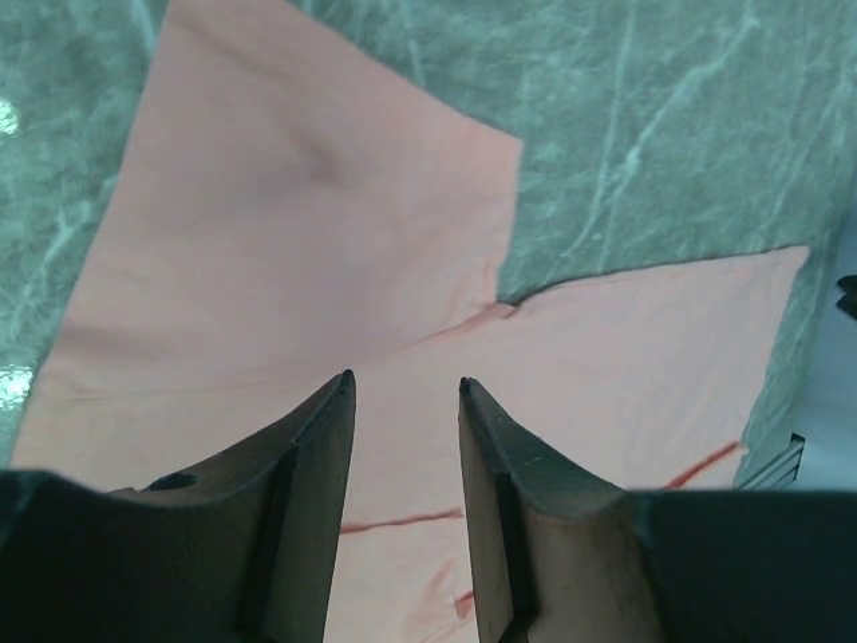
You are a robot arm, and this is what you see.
1. What side-to-side motion aligns the claw with the pink fabric at (308, 221)?
1) right 5 centimetres 2) left 5 centimetres
2
2. How far to go forward till I'm level with the pink fabric at (308, 221)?
1) 11 centimetres 2) 57 centimetres 3) 33 centimetres 4) 19 centimetres
1
